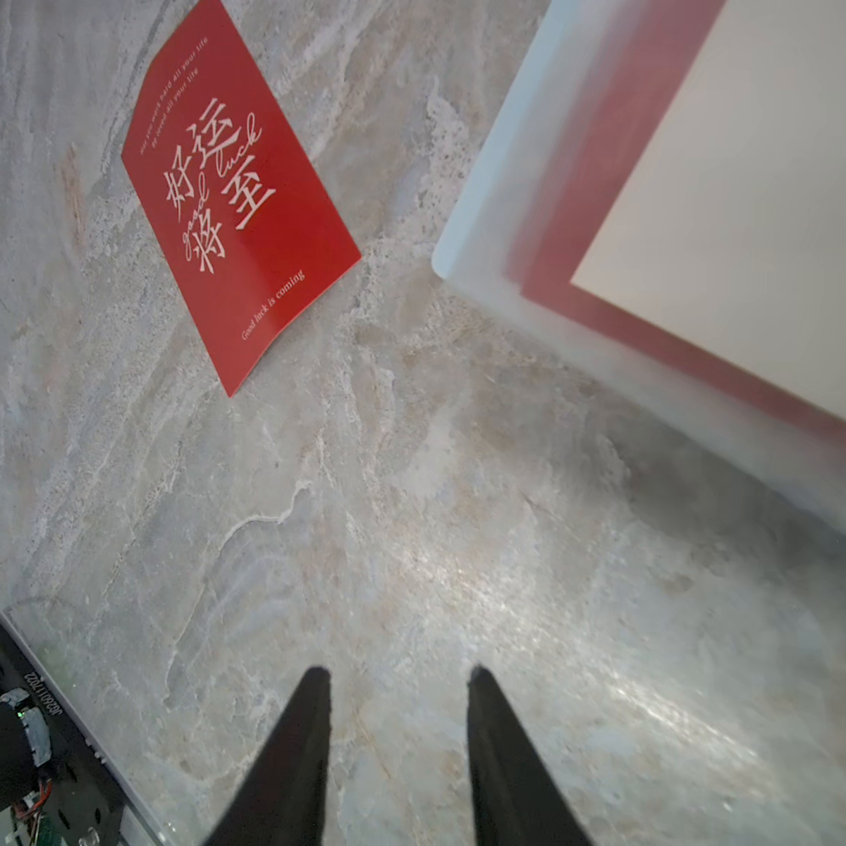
What 3D move, in the hand's own frame, puts the fingertips on the red card @ <250, 233>?
left 0.070 meters; up 0.064 meters; forward 0.158 meters

